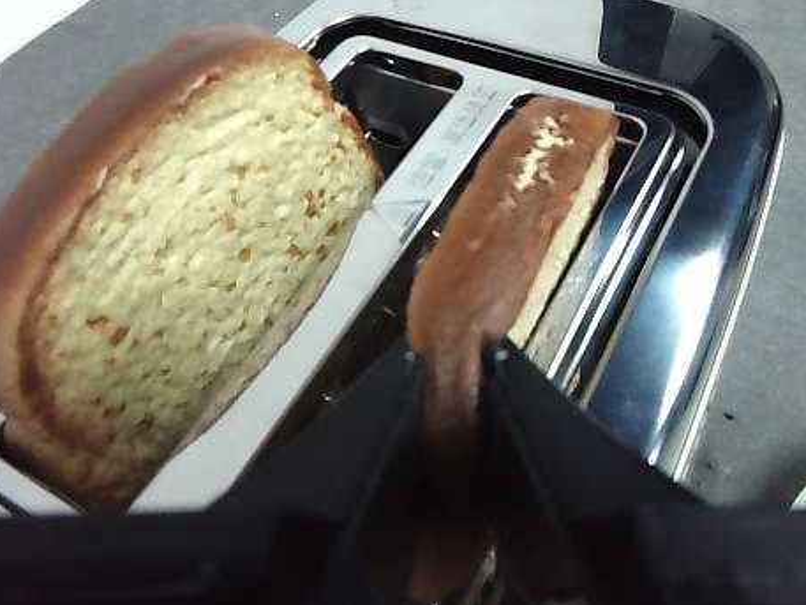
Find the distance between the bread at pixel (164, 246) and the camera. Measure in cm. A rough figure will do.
The depth is 17 cm.
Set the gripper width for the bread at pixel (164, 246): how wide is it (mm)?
Roughly 64 mm.
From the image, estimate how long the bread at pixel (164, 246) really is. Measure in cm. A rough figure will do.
It measures roughly 10 cm.
